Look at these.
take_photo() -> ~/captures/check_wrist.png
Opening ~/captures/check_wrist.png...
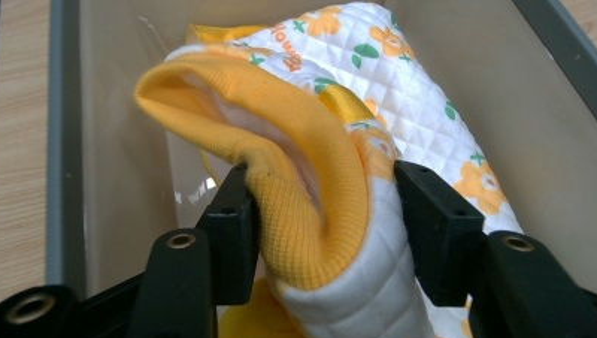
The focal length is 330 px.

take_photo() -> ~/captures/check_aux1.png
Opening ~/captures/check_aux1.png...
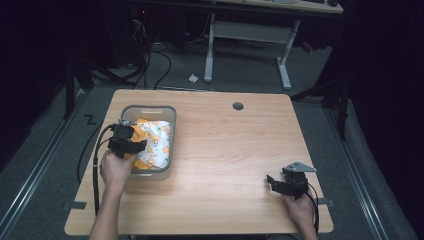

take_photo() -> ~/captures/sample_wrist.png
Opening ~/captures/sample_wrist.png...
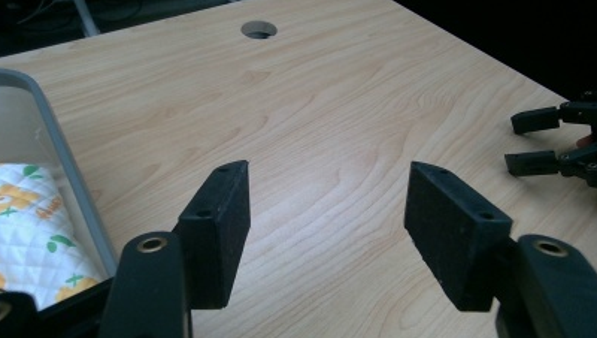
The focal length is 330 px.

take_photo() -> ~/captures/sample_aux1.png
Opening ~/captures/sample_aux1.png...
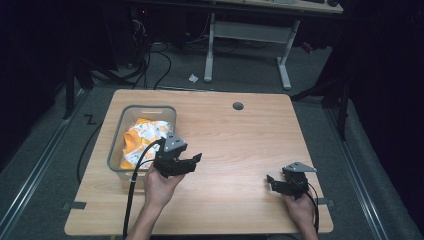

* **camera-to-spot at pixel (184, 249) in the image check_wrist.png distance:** 6.4 centimetres.
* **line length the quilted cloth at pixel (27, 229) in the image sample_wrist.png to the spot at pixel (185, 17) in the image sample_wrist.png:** 35.2 centimetres.
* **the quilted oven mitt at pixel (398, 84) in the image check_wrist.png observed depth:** 16.8 centimetres.
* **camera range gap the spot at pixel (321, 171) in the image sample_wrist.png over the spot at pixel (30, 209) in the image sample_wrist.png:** 9.6 centimetres.
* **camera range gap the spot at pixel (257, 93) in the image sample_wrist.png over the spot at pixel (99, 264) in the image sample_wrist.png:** 15.8 centimetres.
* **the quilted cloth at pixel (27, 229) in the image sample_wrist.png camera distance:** 19.6 centimetres.
